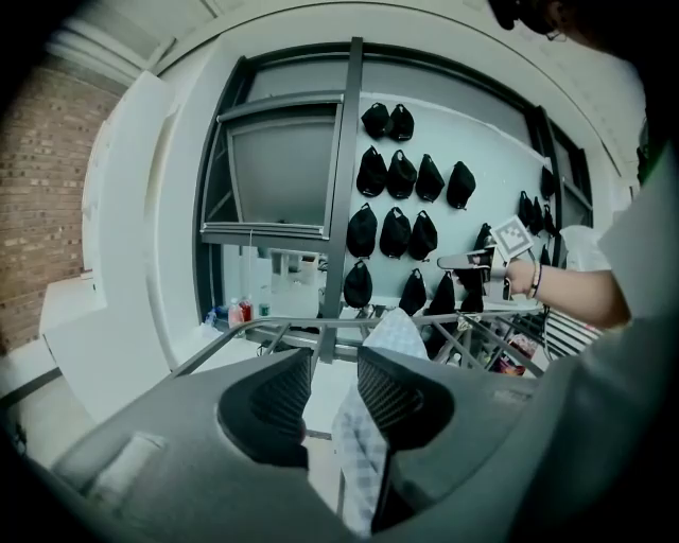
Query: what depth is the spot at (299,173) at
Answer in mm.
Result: From the viewpoint of this photo, the spot at (299,173) is 923 mm away.
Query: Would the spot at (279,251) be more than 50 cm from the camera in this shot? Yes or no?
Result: Yes
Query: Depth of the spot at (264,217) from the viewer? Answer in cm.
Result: The estimated depth of the spot at (264,217) from the camera is 109.7 cm.
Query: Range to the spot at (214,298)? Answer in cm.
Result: The camera is separated from the spot at (214,298) by 104.5 cm.
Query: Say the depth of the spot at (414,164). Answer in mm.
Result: In this image, the depth of the spot at (414,164) is roughly 743 mm.
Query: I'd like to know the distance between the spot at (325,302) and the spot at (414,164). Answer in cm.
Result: The estimated distance from the spot at (414,164) to the spot at (325,302) is 89.4 cm.
